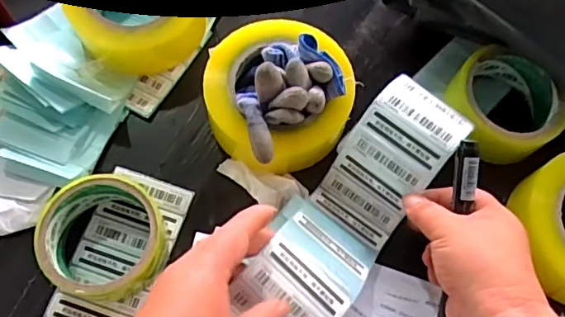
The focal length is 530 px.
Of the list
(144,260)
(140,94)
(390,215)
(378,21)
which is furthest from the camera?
(378,21)

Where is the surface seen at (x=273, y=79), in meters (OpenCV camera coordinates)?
(-0.007, -0.060, 0.400)

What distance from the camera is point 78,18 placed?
17.45 inches

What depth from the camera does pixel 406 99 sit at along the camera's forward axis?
418mm

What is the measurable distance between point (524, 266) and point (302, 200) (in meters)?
0.172

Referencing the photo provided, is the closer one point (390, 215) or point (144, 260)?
point (144, 260)

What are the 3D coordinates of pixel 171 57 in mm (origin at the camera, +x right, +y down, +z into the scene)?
(-101, -92, 480)

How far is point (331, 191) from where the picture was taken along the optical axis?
17.59 inches

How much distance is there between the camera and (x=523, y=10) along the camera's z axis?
1.436 ft

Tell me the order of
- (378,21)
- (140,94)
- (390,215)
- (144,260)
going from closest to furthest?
1. (144,260)
2. (390,215)
3. (140,94)
4. (378,21)

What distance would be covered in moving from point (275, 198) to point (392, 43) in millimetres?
204

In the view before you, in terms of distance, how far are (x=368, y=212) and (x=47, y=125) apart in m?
0.280

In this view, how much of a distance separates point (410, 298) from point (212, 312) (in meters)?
0.187

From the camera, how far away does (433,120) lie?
1.336 ft

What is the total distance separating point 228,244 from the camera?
326mm

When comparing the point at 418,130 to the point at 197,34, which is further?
the point at 197,34

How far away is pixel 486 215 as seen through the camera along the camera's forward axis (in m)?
0.362

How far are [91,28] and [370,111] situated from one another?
243mm

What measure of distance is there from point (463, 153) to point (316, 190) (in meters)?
0.125

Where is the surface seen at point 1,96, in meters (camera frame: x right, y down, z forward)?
(-0.244, -0.053, 0.456)

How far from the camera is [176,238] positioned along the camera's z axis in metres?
0.436

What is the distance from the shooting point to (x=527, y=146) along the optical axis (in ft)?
1.431
